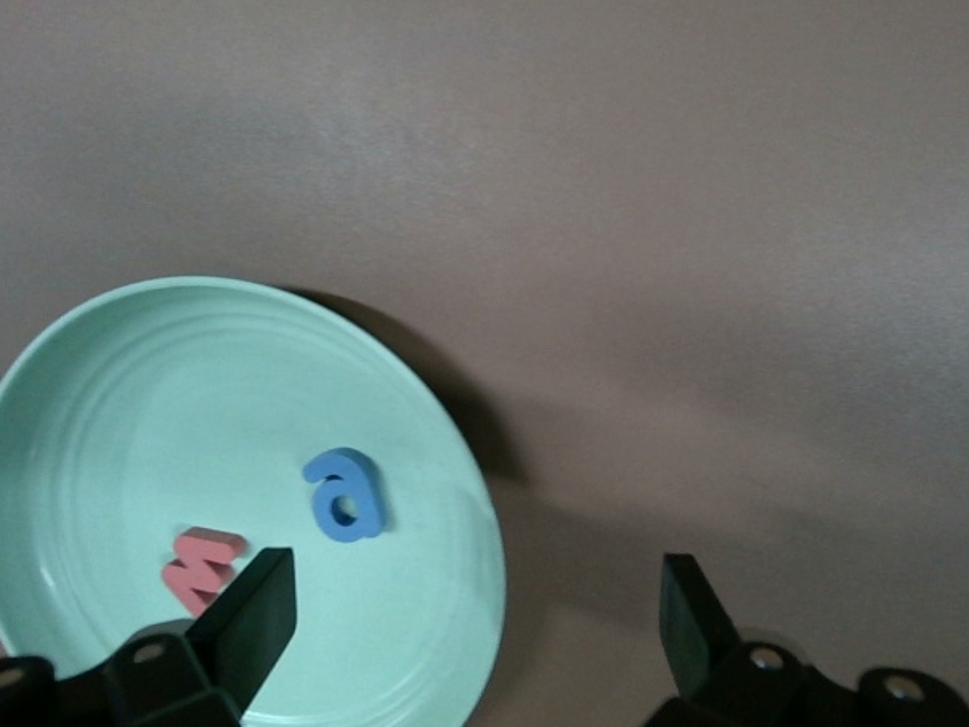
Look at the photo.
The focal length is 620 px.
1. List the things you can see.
Green plate, blue letter, red letter, black gripper fingers
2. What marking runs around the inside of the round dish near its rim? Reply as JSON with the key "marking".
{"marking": "concentric rings"}
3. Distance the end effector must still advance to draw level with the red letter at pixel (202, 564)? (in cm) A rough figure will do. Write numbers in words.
seven centimetres
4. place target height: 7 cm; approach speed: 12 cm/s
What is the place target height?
The place target height is 7 cm.
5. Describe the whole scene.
A light green plate sits on a plain brownish-grey surface, with a blue letter "a" and a red zigzag-shaped letter on it. Two black gripper fingers reach in from the bottom of the view, and the one on the left is over the plate. The rest of the surface is mostly empty, with soft shadows and patches of light.
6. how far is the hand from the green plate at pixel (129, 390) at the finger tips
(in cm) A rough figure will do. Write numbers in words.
sixteen centimetres
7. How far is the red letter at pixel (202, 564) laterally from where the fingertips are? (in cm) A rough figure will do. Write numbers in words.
left by eleven centimetres
